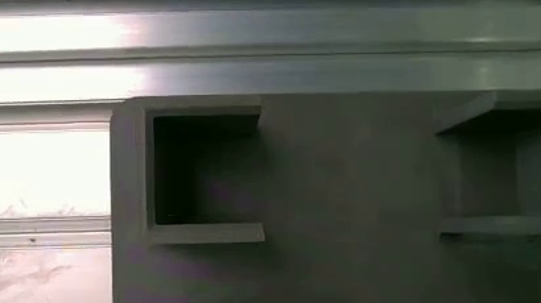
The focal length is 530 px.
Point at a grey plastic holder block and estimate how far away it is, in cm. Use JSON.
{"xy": [535, 160], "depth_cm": 16.2}
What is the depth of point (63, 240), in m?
0.179
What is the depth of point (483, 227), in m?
0.147
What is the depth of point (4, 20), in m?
0.180
